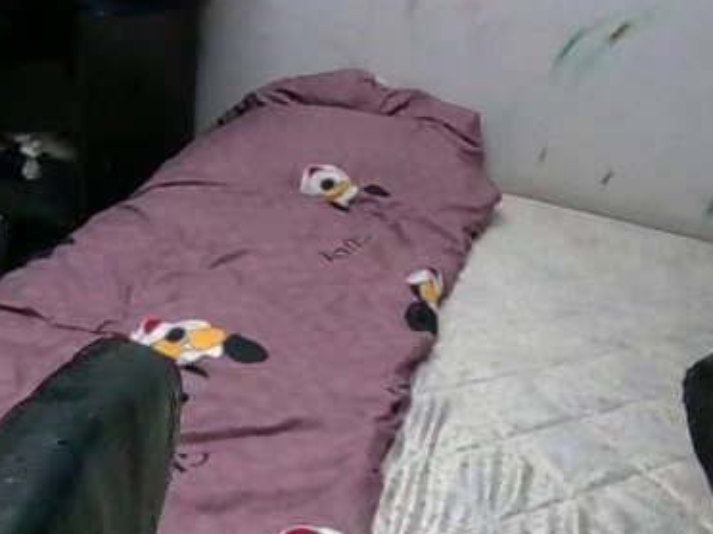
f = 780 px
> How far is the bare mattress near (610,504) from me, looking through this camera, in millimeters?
667 millimeters.
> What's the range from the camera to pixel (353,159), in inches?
47.4 inches.
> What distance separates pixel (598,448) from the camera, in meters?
0.736 meters.
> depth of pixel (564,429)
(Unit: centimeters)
75.8 centimeters.
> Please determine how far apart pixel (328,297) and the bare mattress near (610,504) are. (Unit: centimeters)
37.8 centimeters.
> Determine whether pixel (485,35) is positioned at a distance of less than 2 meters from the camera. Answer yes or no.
Yes.
